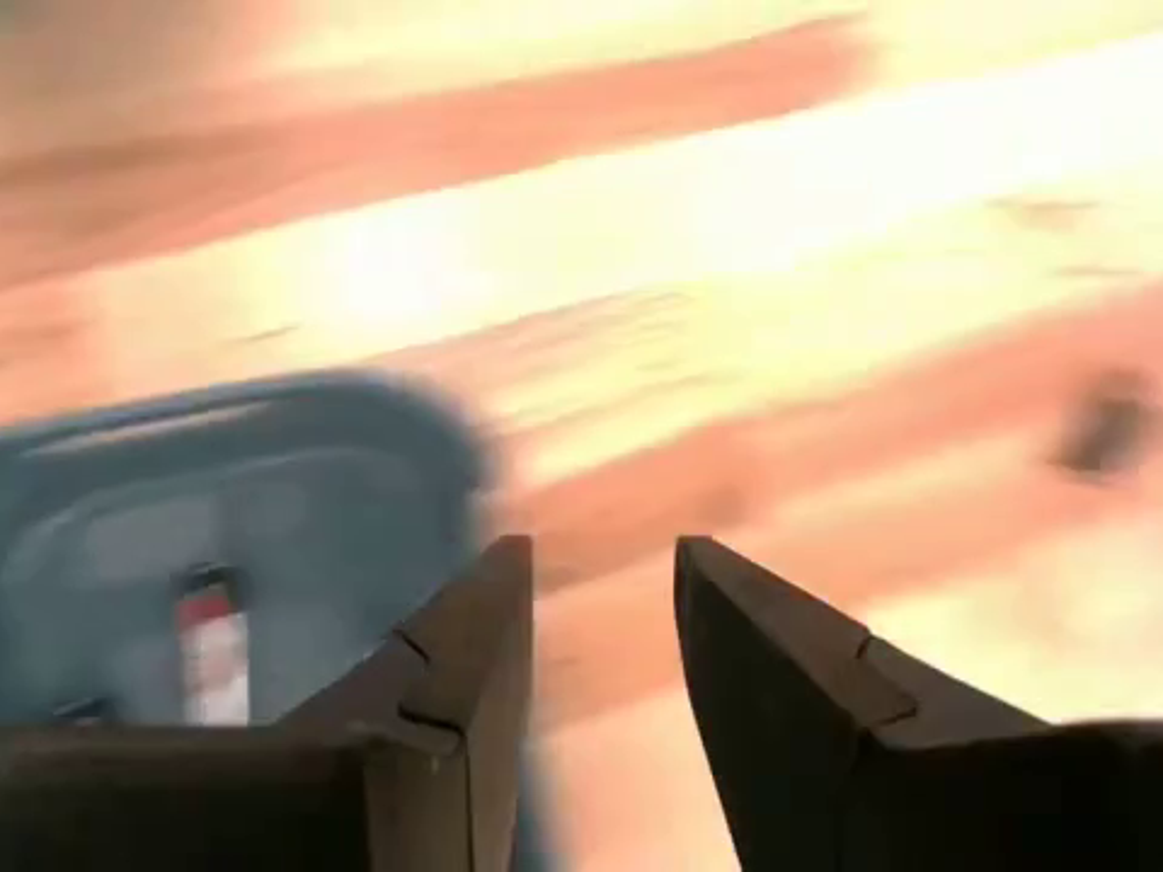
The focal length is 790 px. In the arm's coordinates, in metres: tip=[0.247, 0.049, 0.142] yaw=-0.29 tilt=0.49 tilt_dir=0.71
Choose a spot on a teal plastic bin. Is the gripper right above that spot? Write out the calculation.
Teal plastic bin: at (107, 524)
Where the gripper would land: (437, 531)
Offset right in the picture ≈ -0.095 m
Offset up in the picture ≈ 0.003 m
Picture right, in the arm's axes = (cos(yaw), sin(yaw)) = (cos(-0.29), sin(-0.29)) = (0.958, -0.286)
Picture up, in the arm's axes = (-sin(yaw), cos(yaw)) = (0.286, 0.958)
Move = offset right × picture right + offset up × picture up = -0.095 × (0.958, -0.286) + 0.003 × (0.286, 0.958) = (-0.090, 0.030) m
Goal = tip + move = (0.247, 0.049) + (-0.090, 0.030) = (0.157, 0.079) m
Distance to move = √((-0.090)² + 0.030²) = 0.095 m
Lined up (within 0.02 m)? 0.095 ≥ 0.02, so no
